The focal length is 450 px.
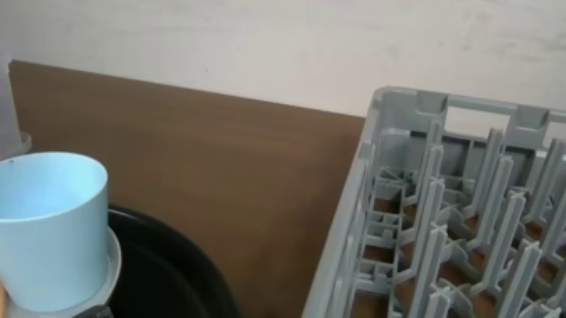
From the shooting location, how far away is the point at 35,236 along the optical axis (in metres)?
0.264

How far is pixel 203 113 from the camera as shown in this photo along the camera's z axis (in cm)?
62.6

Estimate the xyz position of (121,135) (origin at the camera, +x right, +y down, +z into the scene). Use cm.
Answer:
(-18.9, -2.8, 55.8)

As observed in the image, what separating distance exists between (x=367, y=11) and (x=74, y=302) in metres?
0.451

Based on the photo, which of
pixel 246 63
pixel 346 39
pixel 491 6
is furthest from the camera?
pixel 246 63

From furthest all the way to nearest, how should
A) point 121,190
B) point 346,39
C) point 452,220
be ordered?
1. point 346,39
2. point 121,190
3. point 452,220

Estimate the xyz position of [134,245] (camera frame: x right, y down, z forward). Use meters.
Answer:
(-0.116, 0.068, 0.370)

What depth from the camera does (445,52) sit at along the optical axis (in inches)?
21.76

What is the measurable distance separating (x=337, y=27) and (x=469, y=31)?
166mm

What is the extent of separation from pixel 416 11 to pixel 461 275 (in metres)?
0.343

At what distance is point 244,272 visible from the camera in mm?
355

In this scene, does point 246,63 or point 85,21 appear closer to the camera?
point 246,63

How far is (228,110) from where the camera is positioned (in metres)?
0.639

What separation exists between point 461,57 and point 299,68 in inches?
8.48

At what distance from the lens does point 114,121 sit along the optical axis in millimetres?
593

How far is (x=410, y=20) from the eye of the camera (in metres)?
0.550

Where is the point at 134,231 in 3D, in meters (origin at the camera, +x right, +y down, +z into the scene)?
(-0.117, 0.058, 0.373)

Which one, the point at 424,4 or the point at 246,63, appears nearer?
the point at 424,4

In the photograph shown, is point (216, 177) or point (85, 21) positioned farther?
point (85, 21)

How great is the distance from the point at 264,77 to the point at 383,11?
0.624 ft

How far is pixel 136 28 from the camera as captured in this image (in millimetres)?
684

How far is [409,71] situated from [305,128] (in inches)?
6.13

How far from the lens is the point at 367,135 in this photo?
0.340 metres
